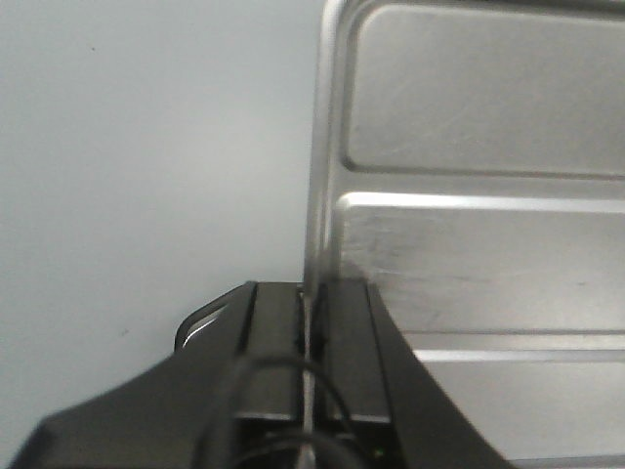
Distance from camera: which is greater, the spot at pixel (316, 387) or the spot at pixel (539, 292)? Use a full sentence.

Looking at the spot at pixel (316, 387) and the spot at pixel (539, 292), the one further back is the spot at pixel (539, 292).

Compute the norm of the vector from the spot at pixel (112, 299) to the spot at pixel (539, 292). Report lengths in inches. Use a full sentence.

The real-world distance between the spot at pixel (112, 299) and the spot at pixel (539, 292) is approximately 36.3 inches.

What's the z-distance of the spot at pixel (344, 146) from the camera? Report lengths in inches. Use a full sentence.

Along the camera's viewing axis, the spot at pixel (344, 146) is 4.7 inches out.

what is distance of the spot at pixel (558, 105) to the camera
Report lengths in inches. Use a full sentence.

Looking through the camera, the spot at pixel (558, 105) is about 4.7 inches away.

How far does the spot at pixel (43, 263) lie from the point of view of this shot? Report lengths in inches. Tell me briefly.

The spot at pixel (43, 263) sits 36.3 inches from the camera.

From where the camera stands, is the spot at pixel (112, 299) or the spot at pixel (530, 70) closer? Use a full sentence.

The spot at pixel (112, 299) and the spot at pixel (530, 70) differ in depth, and the closer of them is the spot at pixel (530, 70).

